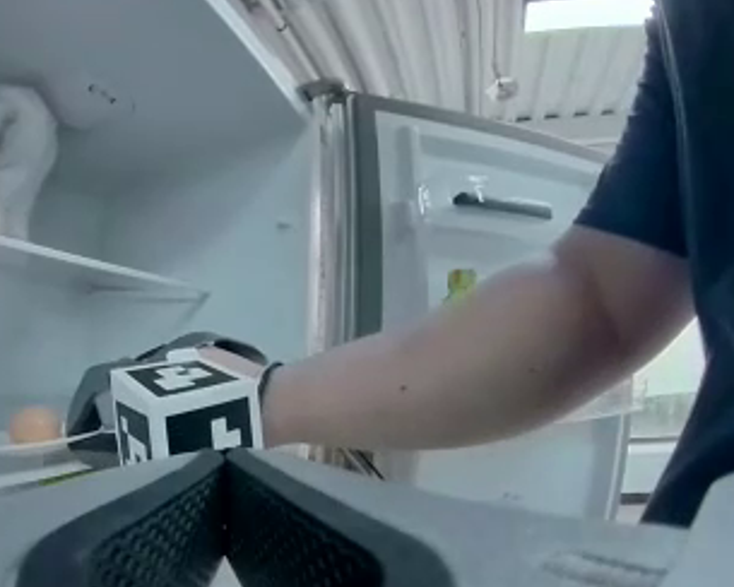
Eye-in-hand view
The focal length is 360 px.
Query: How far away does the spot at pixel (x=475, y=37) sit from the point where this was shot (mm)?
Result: 2103 mm or so.
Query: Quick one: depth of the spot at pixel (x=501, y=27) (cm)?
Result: Approximately 203.8 cm.
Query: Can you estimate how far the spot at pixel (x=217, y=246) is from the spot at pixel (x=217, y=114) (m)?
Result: Somewhere around 0.180 m.
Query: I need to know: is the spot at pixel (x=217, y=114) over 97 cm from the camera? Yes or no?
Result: no
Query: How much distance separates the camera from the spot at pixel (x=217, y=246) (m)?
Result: Approximately 0.468 m.
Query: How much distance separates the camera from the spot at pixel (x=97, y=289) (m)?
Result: Close to 0.501 m.
